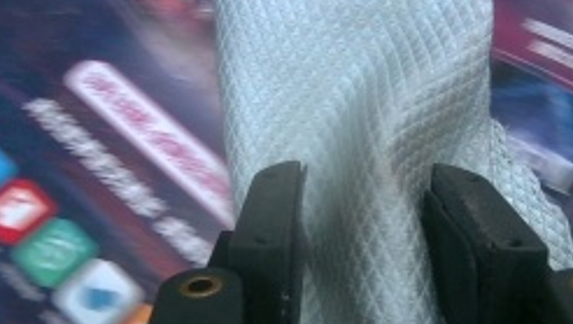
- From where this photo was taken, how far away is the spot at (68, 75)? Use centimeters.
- ~13.4 cm.
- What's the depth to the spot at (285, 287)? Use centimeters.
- ~7.0 cm.
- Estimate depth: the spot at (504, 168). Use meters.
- ~0.109 m.
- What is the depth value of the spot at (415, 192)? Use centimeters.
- ~8.7 cm.
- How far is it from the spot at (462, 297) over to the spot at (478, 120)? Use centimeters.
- ~4.1 cm.
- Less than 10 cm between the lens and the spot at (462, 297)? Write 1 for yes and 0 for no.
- 1
